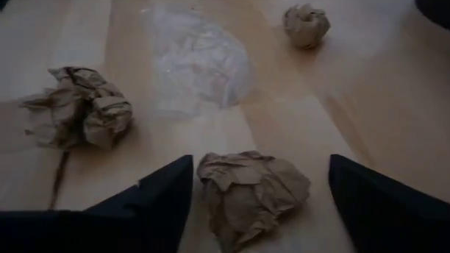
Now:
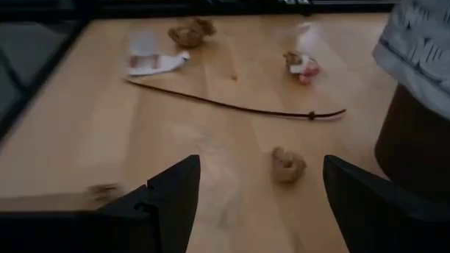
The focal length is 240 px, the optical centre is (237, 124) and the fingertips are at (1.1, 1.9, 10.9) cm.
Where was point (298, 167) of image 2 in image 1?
[320, 21]
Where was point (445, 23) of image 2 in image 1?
out of view
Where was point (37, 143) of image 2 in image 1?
out of view
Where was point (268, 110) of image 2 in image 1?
out of view
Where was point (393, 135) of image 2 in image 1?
out of view
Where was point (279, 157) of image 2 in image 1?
[294, 14]
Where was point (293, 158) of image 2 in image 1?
[311, 11]
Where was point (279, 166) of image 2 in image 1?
[296, 21]
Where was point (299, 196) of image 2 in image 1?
[325, 58]
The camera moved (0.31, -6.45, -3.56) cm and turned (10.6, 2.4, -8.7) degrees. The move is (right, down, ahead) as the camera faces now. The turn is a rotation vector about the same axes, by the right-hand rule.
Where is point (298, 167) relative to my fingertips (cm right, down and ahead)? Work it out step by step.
Match in image 1: (320, 21)
Lens distortion: small
Without the rotation = (320, 21) rotated by (-10.6, -2.4, 8.7) degrees = (315, 83)
Disparity in y = 83 - 167 = -84 px
Pixels from centre = 83 - 124 = -41 px
Depth = (focal length * move down - pixels from centre * move ahead) / disparity = (240 * (-6.45) - (-41) * (-3.56)) / (-84) = (-1548 - 145.96) / (-84) = -1693.96 / (-84) = 20.2 cm
Right of the camera = (x - centre x) * depth / focal length = (298 - 237) * 20.2 / 240 = 5.1 cm
Down from the camera = (y - centre y) * depth / focal length = (167 - 124) * 20.2 / 240 = 3.6 cm
From the fingertips = (right, down, depth) - fingertips = (5.1, 3.6, 20.2) - (1.1, 1.9, 10.9) = (4.0, 1.7, 9.3) cm
Between the fingers? no
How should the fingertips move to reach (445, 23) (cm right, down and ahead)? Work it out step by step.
Match in image 1: out of view, so can't triangulate
Depth ≈ 13.5 cm
Right of the camera ≈ 11.9 cm
Down from the camera ≈ -5.7 cm
From the fingertips = (right, down, depth) - fingertips = (11.9, -5.7, 13.5) - (1.1, 1.9, 10.9) = (10.8, -7.6, 2.6) cm
Between the fingers? no
